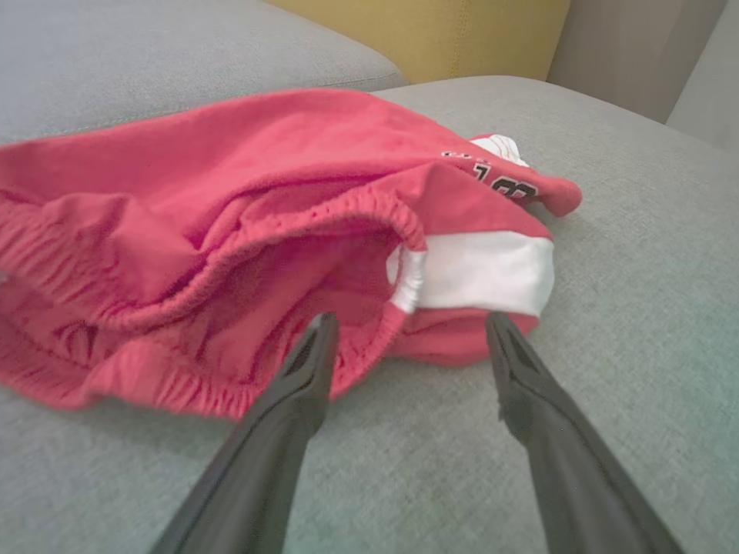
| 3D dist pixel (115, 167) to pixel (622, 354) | 219 millimeters |
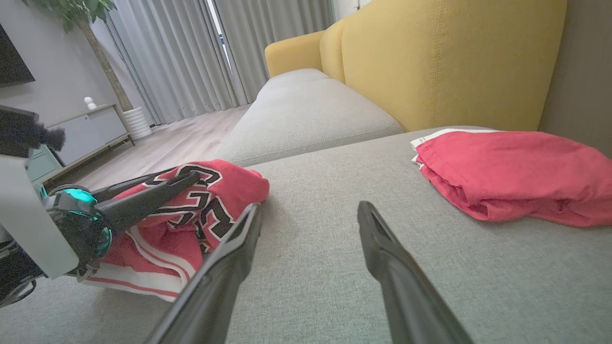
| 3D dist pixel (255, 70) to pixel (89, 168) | 2335 millimeters |
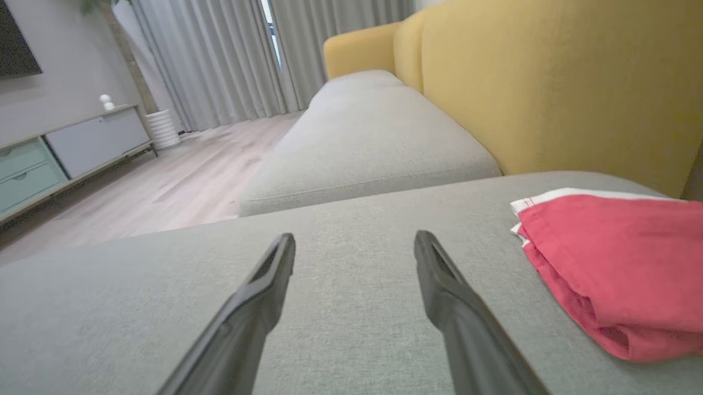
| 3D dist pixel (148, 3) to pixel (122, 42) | 814 millimeters |
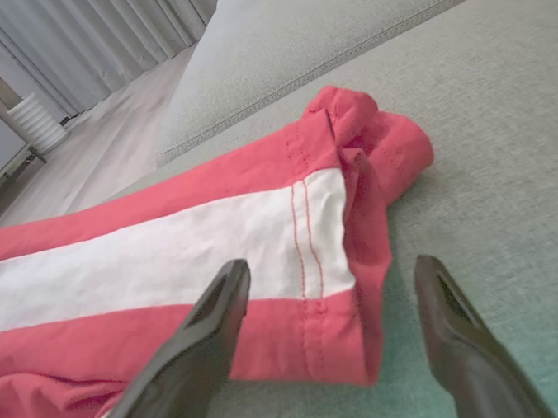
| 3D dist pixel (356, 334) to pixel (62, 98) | 4250 millimeters |
